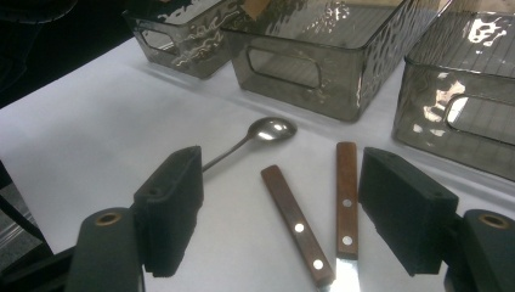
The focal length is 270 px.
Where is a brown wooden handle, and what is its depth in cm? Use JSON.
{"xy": [298, 225], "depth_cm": 18.1}
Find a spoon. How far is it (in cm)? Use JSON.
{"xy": [271, 129], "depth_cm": 25.3}
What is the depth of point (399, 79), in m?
0.28
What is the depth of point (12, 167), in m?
0.31
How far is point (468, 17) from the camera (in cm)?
31.4
